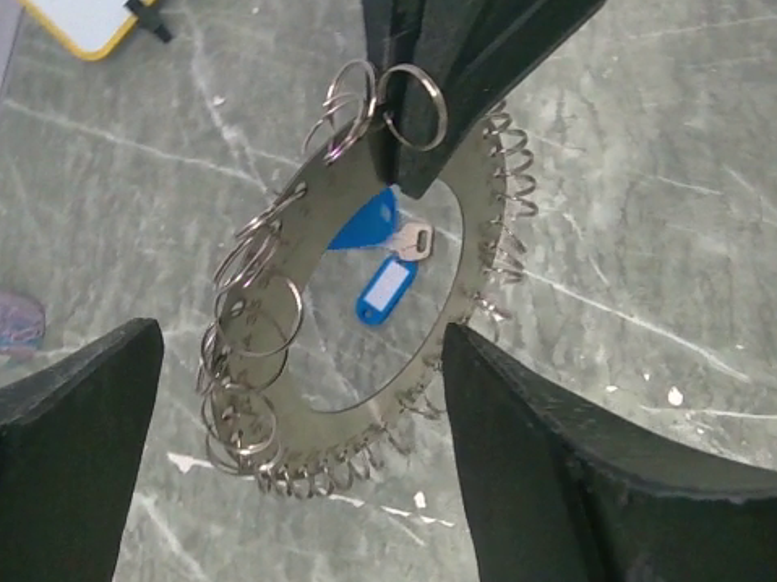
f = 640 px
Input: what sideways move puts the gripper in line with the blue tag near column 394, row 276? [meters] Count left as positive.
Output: -0.038
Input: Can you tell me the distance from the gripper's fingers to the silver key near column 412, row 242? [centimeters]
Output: 24.5
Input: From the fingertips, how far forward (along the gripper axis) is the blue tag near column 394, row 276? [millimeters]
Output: 161
